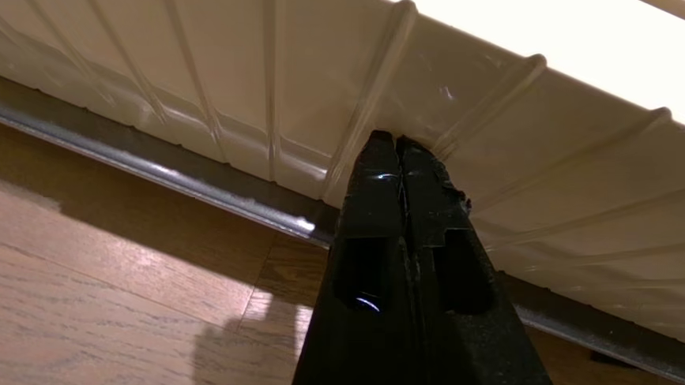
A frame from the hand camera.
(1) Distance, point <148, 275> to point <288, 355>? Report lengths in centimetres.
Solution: Around 14.7 centimetres.
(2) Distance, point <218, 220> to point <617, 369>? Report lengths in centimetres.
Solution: Around 41.4 centimetres.
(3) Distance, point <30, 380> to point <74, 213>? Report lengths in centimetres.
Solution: Around 14.7 centimetres.
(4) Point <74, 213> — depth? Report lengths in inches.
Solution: Around 18.5 inches.
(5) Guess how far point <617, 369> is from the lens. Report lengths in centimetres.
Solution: Looks like 49.6 centimetres.
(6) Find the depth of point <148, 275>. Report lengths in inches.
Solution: Approximately 18.3 inches.
